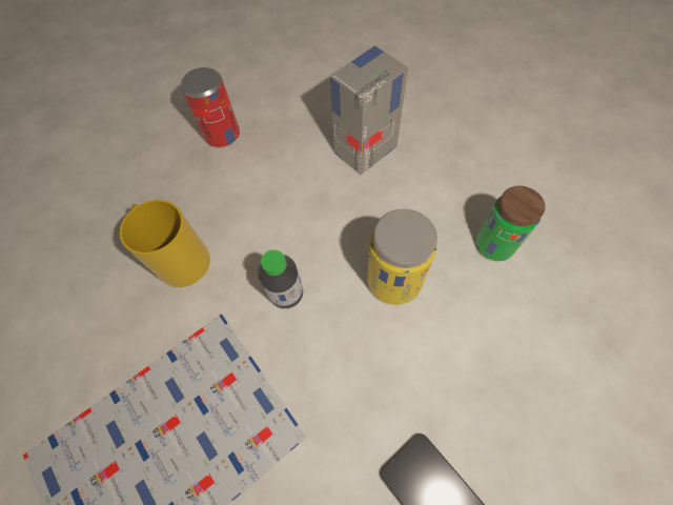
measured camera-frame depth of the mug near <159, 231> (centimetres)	60.4
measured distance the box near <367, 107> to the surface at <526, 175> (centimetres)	30.7
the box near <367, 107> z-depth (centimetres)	56.6
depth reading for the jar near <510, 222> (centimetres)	52.1
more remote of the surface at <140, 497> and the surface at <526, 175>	surface at <526, 175>
